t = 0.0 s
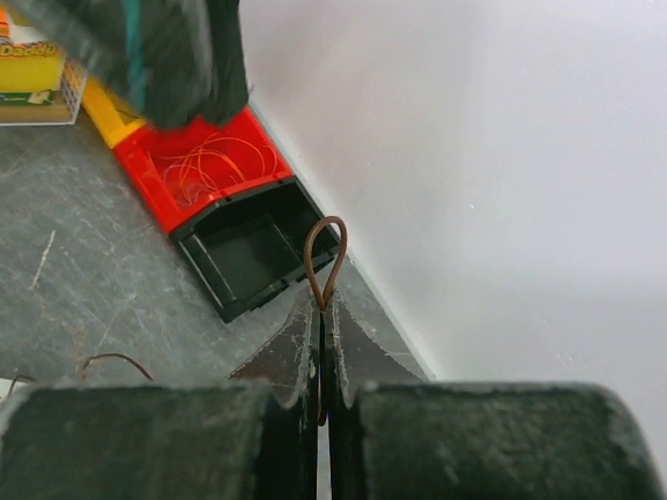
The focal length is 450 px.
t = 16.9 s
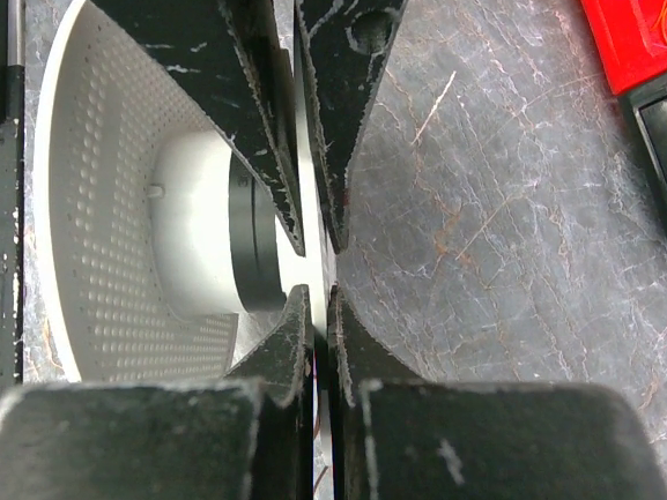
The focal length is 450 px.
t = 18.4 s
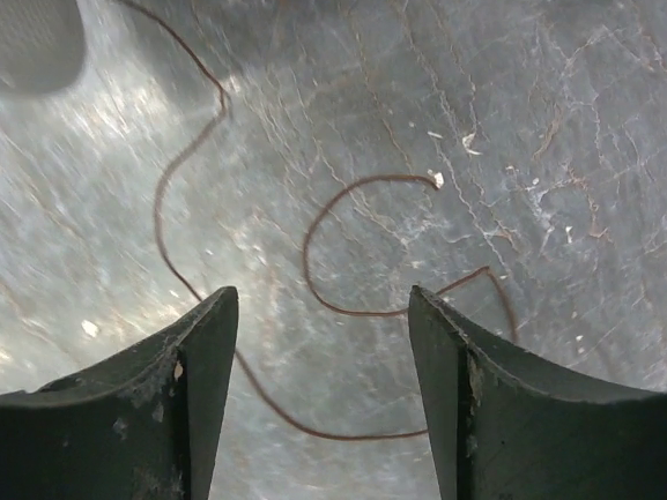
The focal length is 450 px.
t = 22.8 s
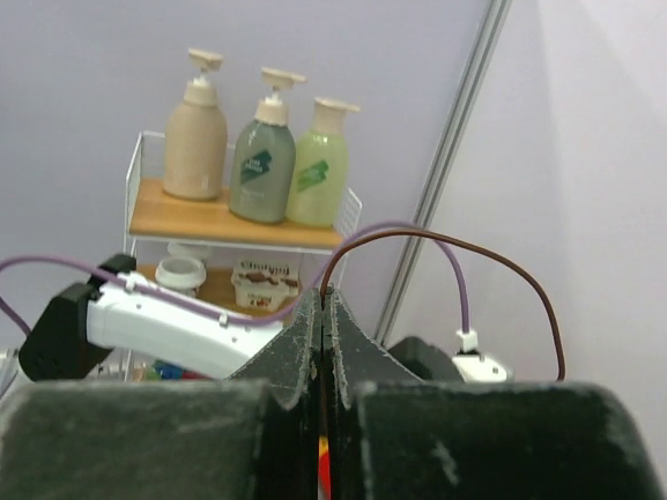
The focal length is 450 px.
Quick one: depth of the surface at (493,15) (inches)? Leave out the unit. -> 32.4
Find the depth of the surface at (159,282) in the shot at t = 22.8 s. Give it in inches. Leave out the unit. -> 25.4
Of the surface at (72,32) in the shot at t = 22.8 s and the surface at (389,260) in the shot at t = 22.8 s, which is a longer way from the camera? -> surface at (389,260) in the shot at t = 22.8 s
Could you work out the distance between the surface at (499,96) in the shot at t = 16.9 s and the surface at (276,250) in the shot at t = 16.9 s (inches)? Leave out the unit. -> 9.9
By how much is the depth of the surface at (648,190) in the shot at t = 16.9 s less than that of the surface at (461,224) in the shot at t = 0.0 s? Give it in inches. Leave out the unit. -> 12.0
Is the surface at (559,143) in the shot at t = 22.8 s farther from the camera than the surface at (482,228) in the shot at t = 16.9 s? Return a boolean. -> True
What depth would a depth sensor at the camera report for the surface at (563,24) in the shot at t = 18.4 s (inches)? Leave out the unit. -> 9.0
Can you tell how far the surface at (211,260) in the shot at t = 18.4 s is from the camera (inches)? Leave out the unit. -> 9.4
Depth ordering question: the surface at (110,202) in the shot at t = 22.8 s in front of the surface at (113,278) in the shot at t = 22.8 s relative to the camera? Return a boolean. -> False
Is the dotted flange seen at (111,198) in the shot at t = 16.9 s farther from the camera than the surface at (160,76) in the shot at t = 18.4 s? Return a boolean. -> False
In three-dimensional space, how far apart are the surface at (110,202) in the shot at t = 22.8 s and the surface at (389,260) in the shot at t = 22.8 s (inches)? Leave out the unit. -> 23.6
